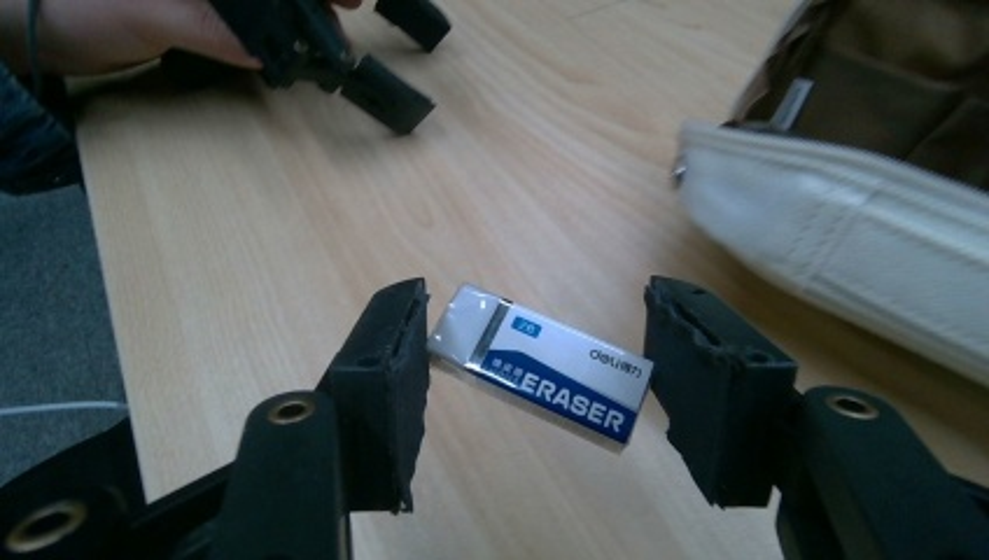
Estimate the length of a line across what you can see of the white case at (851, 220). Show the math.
Physical size ≈ 4.0 cm
Edge pixels: (812, 304), (882, 156)
Apparent size = √((882 − 812)² + (304 − 156)²) = 164 px
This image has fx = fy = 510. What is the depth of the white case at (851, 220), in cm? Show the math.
Depth = focal length × physical size / apparent size = 510 × 4.0 / 164 = 12.4 cm
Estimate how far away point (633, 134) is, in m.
0.26
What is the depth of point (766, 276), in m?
0.14
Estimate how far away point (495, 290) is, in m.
0.20
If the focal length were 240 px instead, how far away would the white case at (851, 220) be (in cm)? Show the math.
Depth = focal length × physical size / apparent size = 240 × 4.0 / 164 = 5.9 cm
